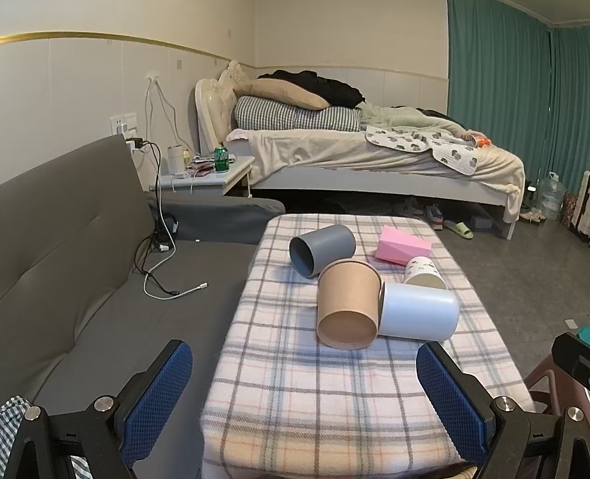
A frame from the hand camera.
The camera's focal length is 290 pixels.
Q: Report the depth difference of the spot at [503, 298] with respect to the spot at [457, 465]. (Unit: feet)
A: I'd say 3.1 feet.
Q: Given 8.9 feet, is the spot at [476, 258] nearer the camera than that?
A: Yes.
Q: What distance separates the spot at [503, 298] from the spot at [204, 176], in feet?
A: It's about 5.1 feet.
Q: Between the spot at [421, 85] and the spot at [372, 465], which is at greater depth?
A: Farther: the spot at [421, 85]
Q: If I'm looking through this camera, how far away is the spot at [512, 72], in feet?
A: Its depth is about 7.4 feet.
